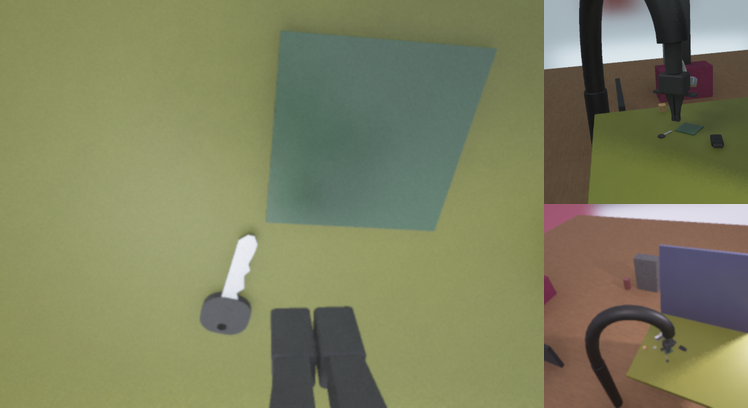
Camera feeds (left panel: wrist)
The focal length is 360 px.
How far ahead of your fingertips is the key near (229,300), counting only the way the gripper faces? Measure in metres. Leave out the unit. 0.034
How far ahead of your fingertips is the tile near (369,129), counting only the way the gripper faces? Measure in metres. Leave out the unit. 0.035
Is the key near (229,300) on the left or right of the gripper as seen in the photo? left
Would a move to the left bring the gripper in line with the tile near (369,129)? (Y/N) N
